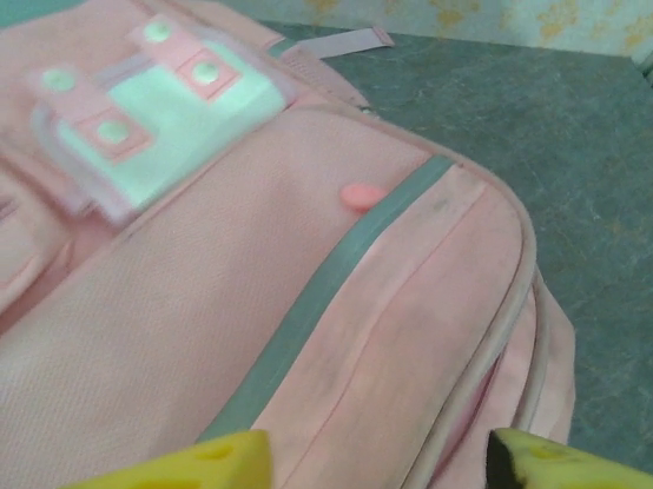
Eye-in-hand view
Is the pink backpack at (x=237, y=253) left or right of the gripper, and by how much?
61 mm left
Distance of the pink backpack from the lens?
about 200 mm
